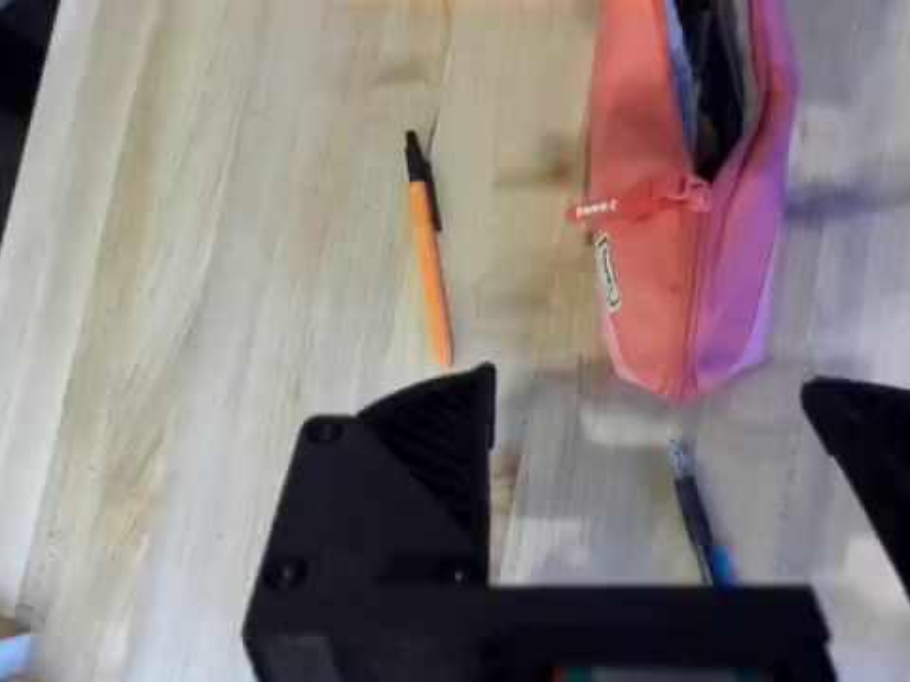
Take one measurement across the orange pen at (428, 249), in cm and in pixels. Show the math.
Real size ≈ 14.4 cm
Opposite edges: (418, 134), (439, 364)
Size in the image = √((439 − 418)² + (364 − 134)²) = 231 px
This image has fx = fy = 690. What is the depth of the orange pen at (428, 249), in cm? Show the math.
Depth = focal length × real size / size in the image = 690 × 14.4 / 231 = 43.0 cm
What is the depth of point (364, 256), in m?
0.425
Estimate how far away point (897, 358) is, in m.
0.344
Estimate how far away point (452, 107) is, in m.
0.422
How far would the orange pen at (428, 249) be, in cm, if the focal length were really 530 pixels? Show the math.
Depth = focal length × real size / size in the image = 530 × 14.4 / 231 = 33.0 cm
